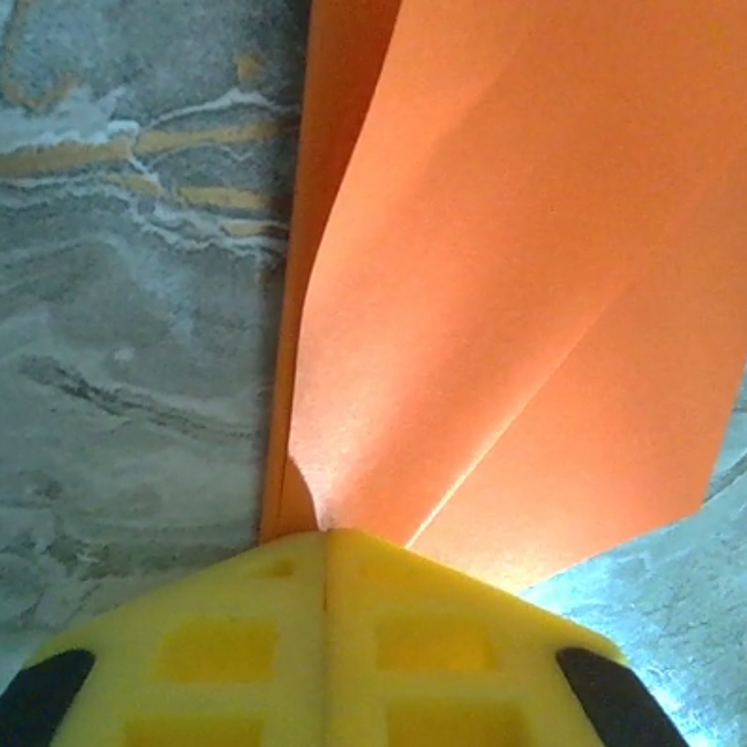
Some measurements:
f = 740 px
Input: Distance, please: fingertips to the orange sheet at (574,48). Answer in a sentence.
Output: The gap is 6.9 cm.
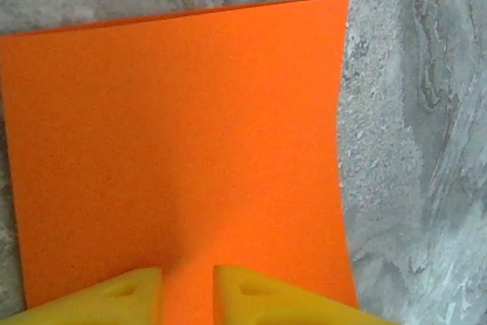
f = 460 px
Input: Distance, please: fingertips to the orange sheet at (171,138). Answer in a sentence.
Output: The gap is 3.2 cm.
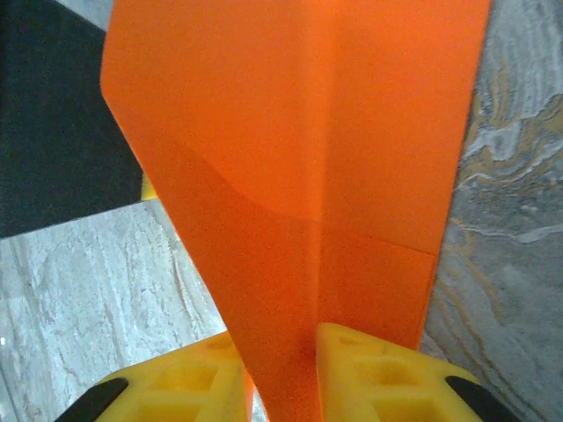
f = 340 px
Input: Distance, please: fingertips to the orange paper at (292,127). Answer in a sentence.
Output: The gap is 5.9 cm.
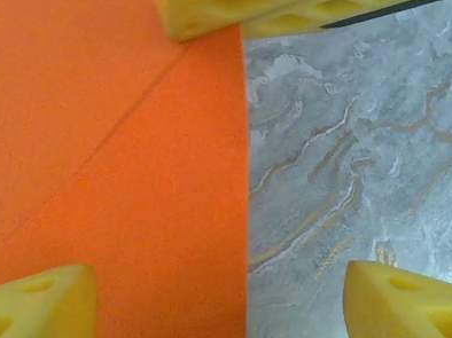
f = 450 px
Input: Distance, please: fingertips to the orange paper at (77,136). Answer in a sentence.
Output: The gap is 5.6 cm.
